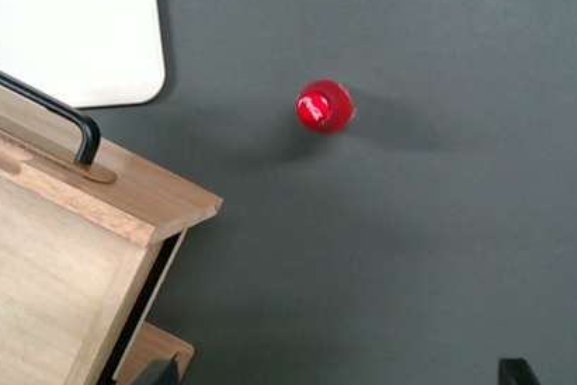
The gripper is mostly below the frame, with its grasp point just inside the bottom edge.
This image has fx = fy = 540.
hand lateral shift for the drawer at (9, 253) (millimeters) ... left by 260
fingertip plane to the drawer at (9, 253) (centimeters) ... 24.4
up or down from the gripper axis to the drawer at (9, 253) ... down
